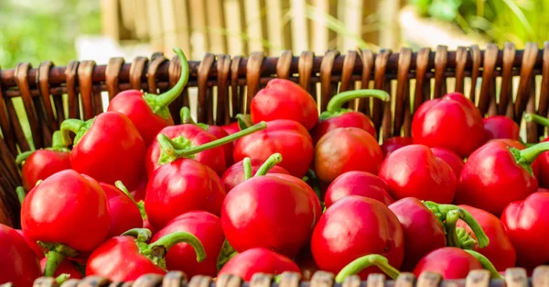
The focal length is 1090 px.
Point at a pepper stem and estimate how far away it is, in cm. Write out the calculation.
Pixel: (204, 147)
Opposite edges: (164, 151), (266, 126)
Size in the image = √((266 - 164)² + (151 - 126)²) = 105 px
True size ≈ 5.0 cm
Distance from the camera = focal length × true size / size in the image = 1090 × 5.0 / 105 = 51.9 cm
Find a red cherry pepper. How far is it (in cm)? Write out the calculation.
Pixel: (137, 255)
Opposite edges: (86, 265), (199, 242)
Size in the image = √((199 - 86)² + (265 - 242)²) = 115 px
True size ≈ 4.8 cm
Distance from the camera = focal length × true size / size in the image = 1090 × 4.8 / 115 = 45.5 cm
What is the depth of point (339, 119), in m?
0.61
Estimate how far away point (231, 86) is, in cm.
64.8
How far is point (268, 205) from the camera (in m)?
0.46
